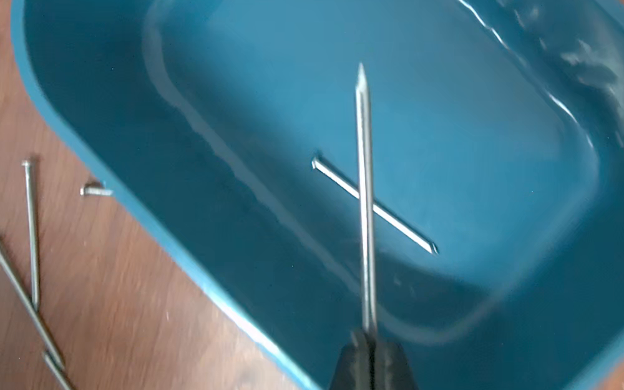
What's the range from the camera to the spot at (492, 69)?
About 18.7 cm
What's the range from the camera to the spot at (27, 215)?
About 24.7 cm
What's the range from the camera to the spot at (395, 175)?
About 20.5 cm
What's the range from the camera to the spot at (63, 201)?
About 24.2 cm
